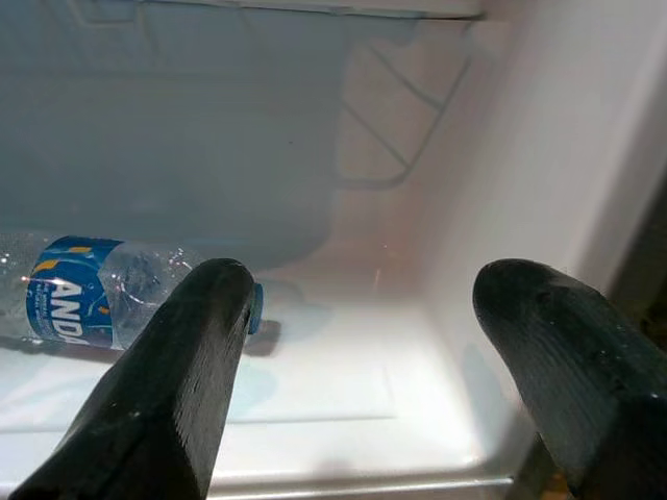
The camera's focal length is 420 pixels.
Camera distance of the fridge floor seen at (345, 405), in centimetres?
21.8 cm
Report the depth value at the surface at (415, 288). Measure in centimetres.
28.9 cm
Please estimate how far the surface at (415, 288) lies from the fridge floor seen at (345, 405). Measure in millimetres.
102 mm
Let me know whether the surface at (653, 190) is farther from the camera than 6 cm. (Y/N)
Y
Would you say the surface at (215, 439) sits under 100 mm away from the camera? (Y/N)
Y
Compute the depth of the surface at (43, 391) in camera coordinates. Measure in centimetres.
21.6 cm
